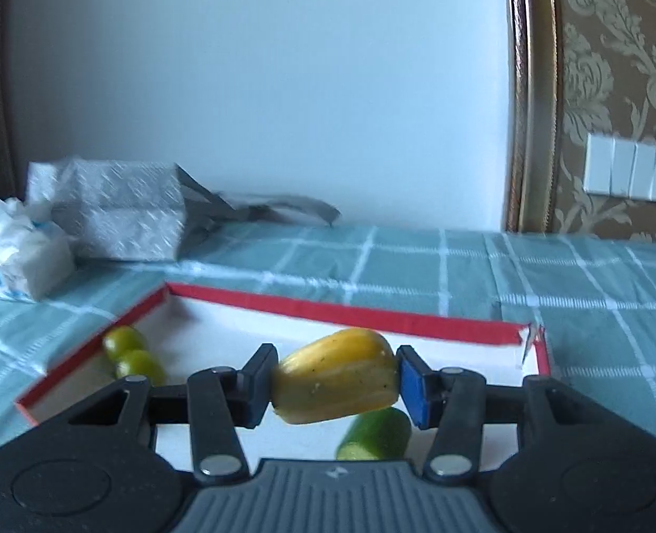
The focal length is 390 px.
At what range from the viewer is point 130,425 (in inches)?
2.64

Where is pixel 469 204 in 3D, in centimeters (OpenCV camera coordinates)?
(24.1, -10.5, 63.3)

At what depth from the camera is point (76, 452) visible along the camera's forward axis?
0.173ft

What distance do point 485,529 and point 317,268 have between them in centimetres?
39.0

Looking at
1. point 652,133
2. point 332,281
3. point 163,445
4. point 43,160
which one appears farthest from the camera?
point 43,160

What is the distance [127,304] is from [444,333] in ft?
1.006

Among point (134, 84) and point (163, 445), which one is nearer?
point (163, 445)

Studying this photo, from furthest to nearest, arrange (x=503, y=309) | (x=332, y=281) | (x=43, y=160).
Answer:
(x=43, y=160) > (x=332, y=281) > (x=503, y=309)

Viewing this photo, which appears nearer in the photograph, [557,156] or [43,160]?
[557,156]

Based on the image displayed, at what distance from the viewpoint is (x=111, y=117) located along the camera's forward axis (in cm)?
73.2

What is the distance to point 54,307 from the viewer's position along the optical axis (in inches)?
14.38

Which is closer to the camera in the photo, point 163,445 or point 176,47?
point 163,445

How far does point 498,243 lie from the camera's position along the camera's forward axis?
1.545ft

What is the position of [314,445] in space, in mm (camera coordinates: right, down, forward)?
(-8, 105, 214)

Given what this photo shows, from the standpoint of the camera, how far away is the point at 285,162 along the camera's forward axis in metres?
0.686

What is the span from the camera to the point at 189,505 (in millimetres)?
48

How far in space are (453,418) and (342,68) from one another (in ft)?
2.073

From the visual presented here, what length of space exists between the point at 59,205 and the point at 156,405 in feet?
1.644

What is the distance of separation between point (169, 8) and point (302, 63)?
12.34 inches

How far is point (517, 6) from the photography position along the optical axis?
16.03 inches

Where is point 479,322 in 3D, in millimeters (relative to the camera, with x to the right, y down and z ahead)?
(107, 40, 263)

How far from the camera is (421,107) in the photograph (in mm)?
587

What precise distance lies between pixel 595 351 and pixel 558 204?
1.102ft
